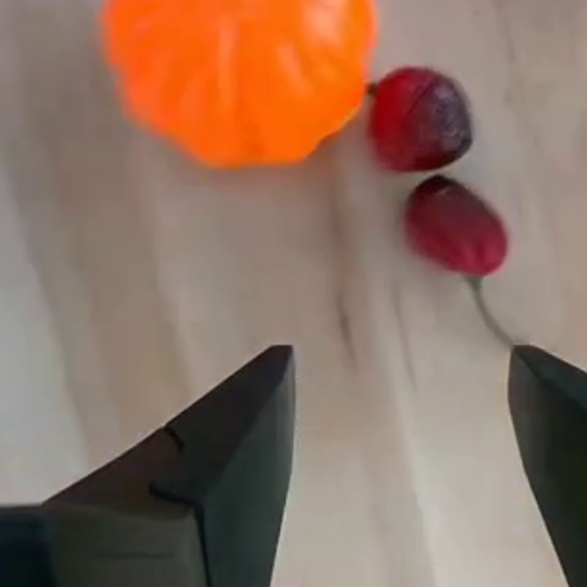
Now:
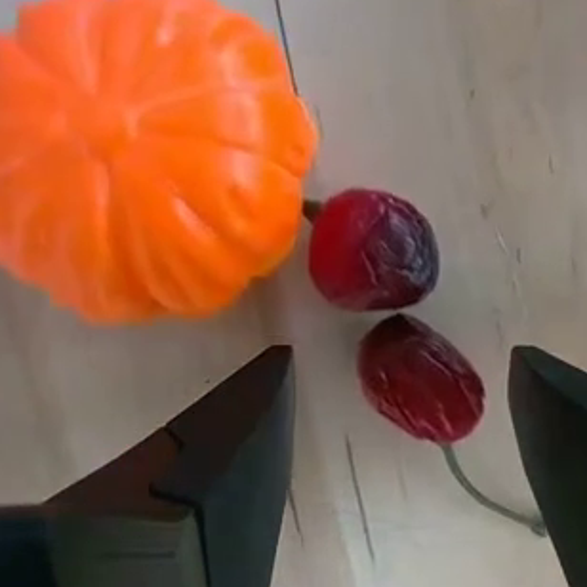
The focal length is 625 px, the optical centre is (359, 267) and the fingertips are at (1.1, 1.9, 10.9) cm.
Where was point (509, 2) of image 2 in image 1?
out of view
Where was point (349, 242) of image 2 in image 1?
[403, 107]
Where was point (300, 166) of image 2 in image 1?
[366, 41]
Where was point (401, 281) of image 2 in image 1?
[442, 141]
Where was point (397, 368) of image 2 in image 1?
[436, 216]
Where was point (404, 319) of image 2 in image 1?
[442, 178]
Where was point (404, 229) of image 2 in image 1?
[444, 99]
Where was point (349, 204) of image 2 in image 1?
[402, 78]
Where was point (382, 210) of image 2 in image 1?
[427, 83]
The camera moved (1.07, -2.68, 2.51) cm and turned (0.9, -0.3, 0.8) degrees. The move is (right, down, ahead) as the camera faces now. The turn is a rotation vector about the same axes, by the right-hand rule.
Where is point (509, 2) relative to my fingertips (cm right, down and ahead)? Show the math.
In image 1: out of view, so can't triangulate
Depth by eye ≈ 12.2 cm
Right of the camera = (x - centre x) × depth / focal length = (509 - 359) × 12.2 / 625 = 2.9 cm
Down from the camera = (y - centre y) × depth / focal length = (2 - 267) × 12.2 / 625 = -5.2 cm
From the fingertips = (right, down, depth) - fingertips = (2.9, -5.2, 12.2) - (1.1, 1.9, 10.9) = (1.8, -7.1, 1.3) cm
Between the fingers? no
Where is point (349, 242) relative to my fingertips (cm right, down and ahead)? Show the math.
In image 1: (403, 107)
Lens distortion: small
Corrected for the turn = (403, 107) rotated by (-0.9, 0.3, -0.8) degrees = (404, 117)
Disparity in y = 117 - 242 = -125 px
Pixels from centre = 117 - 267 = -150 px
Depth = (focal length × move down - pixels from centre × move ahead) / disparity = (625 × (-2.68) - (-150) × 2.51) / (-125) = (-1675 - (-376.5)) / (-125) = -1298.5 / (-125) = 10.4 cm
Right of the camera = (x - centre x) × depth / focal length = (349 - 359) × 10.4 / 625 = -0.2 cm
Down from the camera = (y - centre y) × depth / focal length = (242 - 267) × 10.4 / 625 = -0.4 cm
From the fingertips = (right, down, depth) - fingertips = (-0.2, -0.4, 10.4) - (1.1, 1.9, 10.9) = (-1.3, -2.3, -0.5) cm
Between the fingers? no
